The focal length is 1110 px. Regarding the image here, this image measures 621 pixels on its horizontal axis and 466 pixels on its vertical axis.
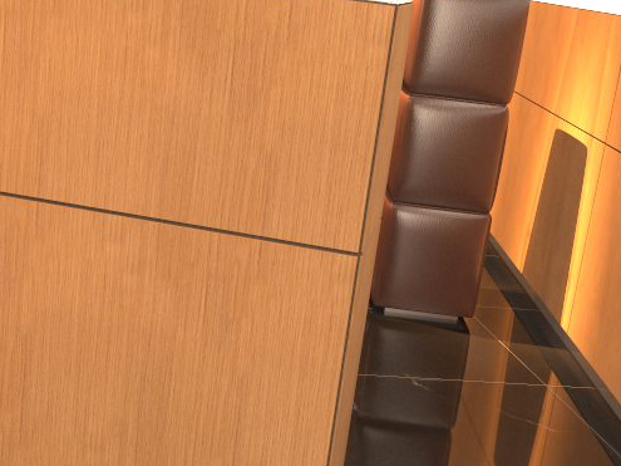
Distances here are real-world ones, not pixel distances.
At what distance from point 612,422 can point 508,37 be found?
1674mm

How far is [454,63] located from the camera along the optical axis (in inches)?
190

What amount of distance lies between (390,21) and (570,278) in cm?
293

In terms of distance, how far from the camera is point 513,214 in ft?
20.0

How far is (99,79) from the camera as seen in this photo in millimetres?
2343

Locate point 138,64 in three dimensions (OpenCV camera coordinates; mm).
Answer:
(-362, -354, 2322)

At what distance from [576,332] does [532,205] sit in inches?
44.7

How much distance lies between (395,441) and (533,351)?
4.44 feet

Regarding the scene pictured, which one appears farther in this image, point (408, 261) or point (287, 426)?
point (408, 261)

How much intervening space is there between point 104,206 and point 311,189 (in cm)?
46

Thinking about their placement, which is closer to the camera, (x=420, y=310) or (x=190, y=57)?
(x=190, y=57)

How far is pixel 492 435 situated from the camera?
392 centimetres

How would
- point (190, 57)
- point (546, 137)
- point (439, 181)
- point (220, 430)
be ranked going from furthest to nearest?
point (546, 137) > point (439, 181) > point (220, 430) > point (190, 57)

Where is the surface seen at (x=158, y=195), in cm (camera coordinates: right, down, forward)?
(-33, -8, 238)

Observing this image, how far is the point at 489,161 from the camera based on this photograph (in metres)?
4.94

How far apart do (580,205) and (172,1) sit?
3.01m

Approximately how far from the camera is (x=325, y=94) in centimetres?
227

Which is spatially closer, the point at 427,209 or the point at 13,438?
the point at 13,438

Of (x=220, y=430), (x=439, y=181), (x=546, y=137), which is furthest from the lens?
(x=546, y=137)

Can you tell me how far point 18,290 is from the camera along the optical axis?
2478 millimetres

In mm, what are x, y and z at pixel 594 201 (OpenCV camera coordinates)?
(1176, -131, 4725)

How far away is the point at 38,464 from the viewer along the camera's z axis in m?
2.56

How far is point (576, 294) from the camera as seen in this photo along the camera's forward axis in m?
4.79
